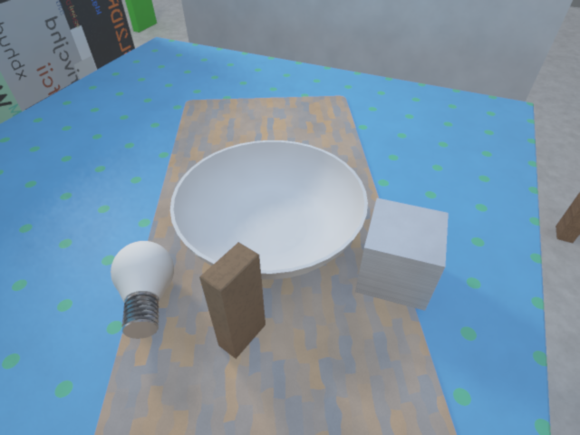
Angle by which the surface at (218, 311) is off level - 90°
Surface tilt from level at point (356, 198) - 66°
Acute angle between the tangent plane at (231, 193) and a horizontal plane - 32°
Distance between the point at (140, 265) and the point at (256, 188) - 0.160 m
